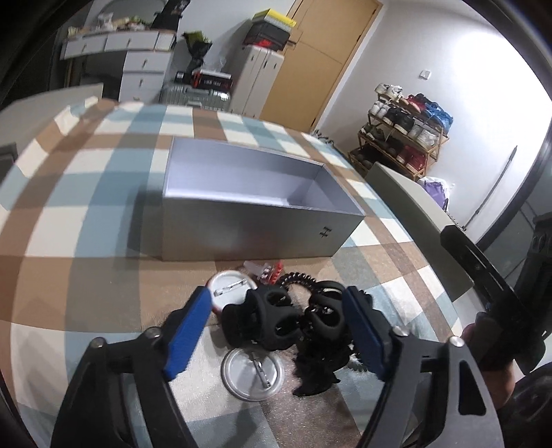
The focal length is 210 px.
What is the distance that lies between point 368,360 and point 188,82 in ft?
5.187

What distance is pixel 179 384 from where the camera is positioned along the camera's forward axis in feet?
0.318

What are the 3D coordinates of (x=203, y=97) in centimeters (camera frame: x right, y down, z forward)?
(-46.7, -88.4, 108.9)

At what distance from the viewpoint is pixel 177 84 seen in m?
1.011

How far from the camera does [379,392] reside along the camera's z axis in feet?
0.444

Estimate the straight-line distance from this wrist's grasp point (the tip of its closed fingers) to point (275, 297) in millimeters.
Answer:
14

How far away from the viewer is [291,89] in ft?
6.161

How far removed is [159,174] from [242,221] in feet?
0.492

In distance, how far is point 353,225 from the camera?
0.658 feet

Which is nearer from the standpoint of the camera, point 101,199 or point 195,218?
point 195,218

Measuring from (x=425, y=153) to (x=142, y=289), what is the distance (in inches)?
64.66

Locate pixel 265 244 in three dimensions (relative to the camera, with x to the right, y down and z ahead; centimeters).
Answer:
(-0.9, 0.7, 17.9)

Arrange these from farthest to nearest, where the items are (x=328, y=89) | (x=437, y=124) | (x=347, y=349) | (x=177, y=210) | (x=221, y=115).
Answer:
(x=328, y=89)
(x=437, y=124)
(x=221, y=115)
(x=347, y=349)
(x=177, y=210)

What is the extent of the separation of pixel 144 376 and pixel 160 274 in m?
0.110

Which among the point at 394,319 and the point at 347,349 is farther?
the point at 394,319

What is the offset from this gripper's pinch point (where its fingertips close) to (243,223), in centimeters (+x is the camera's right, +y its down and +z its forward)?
(-2.3, -4.3, 2.2)

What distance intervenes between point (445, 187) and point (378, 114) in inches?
29.38

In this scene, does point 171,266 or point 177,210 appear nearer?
point 177,210

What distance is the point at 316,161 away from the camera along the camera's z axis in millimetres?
453

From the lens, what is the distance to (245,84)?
1.274 m

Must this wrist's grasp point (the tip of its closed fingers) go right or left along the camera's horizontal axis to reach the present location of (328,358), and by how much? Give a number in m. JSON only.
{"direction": "right", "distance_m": 0.039}

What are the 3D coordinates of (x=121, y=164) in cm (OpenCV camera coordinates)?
(-19.6, -9.1, 20.5)

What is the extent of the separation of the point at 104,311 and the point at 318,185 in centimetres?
25.9

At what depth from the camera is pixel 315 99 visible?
6.726 feet

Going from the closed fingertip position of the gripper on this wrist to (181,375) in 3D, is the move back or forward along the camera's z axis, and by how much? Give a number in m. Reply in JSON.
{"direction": "back", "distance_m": 0.029}

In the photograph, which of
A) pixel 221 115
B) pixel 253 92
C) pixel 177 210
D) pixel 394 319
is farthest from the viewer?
pixel 253 92

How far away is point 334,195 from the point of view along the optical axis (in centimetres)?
23.8
